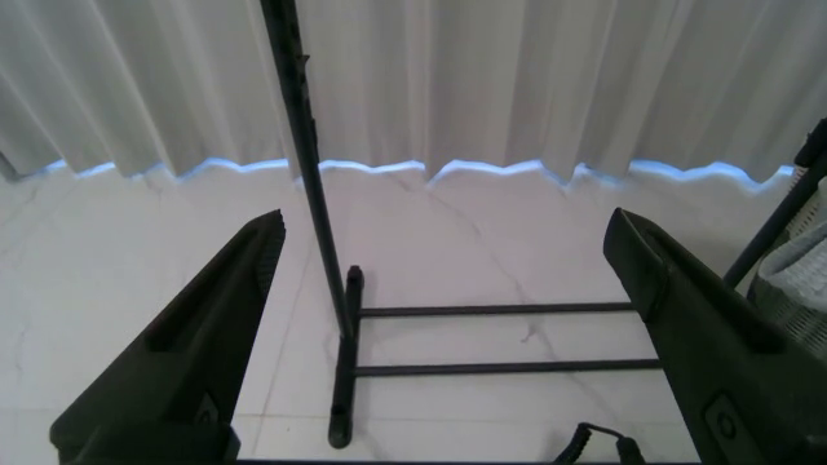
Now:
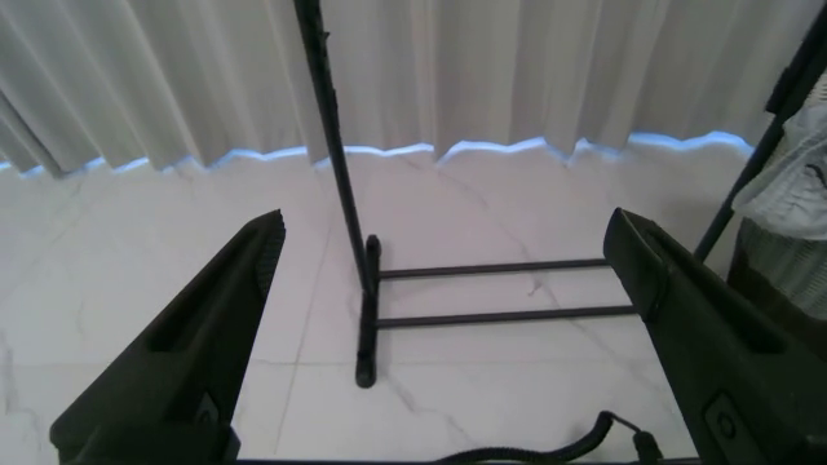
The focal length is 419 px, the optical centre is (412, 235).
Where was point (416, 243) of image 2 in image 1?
[402, 275]
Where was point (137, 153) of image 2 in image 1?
[103, 157]
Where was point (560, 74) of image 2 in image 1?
[562, 96]
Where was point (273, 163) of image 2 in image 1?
[251, 175]
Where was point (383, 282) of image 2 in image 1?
[363, 321]
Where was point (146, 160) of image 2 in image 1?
[113, 166]
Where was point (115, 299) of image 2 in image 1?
[64, 328]
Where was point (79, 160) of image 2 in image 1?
[37, 163]
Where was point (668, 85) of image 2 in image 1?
[675, 113]
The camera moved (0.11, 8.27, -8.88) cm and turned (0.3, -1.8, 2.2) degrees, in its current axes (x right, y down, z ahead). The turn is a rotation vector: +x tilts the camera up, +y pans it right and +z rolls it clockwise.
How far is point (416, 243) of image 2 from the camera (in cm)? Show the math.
Same point in image 1: (402, 275)
Lens distortion: small
Corrected for the turn = (402, 275) rotated by (-0.3, 1.8, -2.2) degrees = (417, 277)
Disparity in y = 277 − 243 = 34 px
Pixels from centre = 277 − 235 = 42 px
Depth = (focal length × move down − pixels from centre × move ahead) / disparity = (419 × 8.27 − 42 × (-8.88)) / 34 = (3465.13 − (-372.96)) / 34 = 3838.09 / 34 = 112.9 cm
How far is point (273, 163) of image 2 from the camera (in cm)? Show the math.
Same point in image 1: (251, 175)
Lens distortion: small
Corrected for the turn = (251, 175) rotated by (-0.3, 1.8, -2.2) degrees = (264, 184)
Disparity in y = 184 − 163 = 21 px
Pixels from centre = 184 − 235 = -51 px
Depth = (focal length × move down − pixels from centre × move ahead) / disparity = (419 × 8.27 − (-51) × (-8.88)) / 21 = (3465.13 − 452.88) / 21 = 3012.25 / 21 = 143.4 cm
